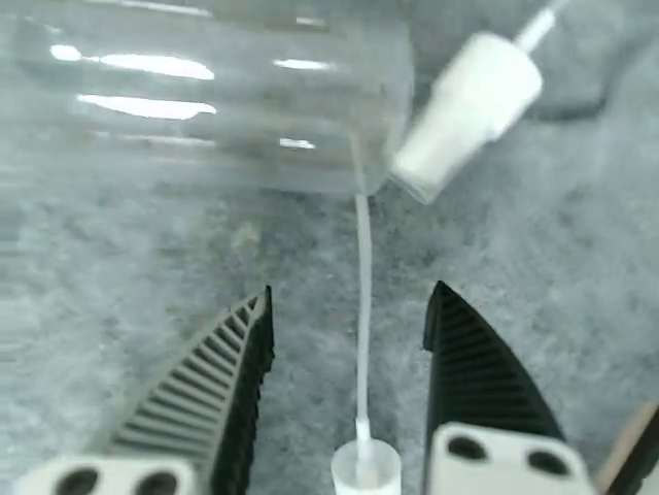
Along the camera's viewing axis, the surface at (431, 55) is 125 millimeters out.
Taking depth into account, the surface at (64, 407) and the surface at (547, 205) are 166 millimeters apart.
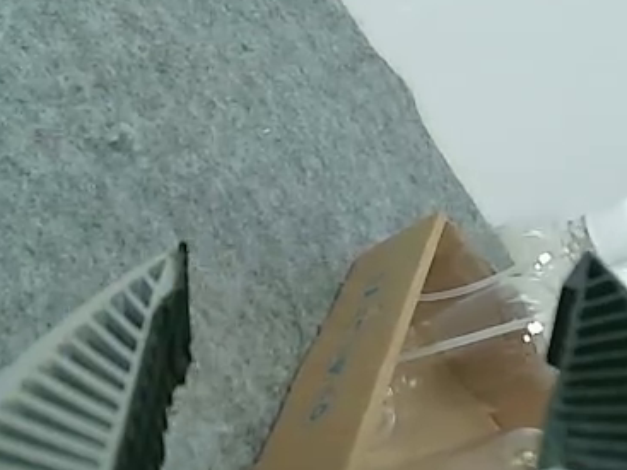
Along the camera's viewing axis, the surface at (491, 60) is 478 millimeters out.
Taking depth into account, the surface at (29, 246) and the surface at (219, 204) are 81 millimeters apart.
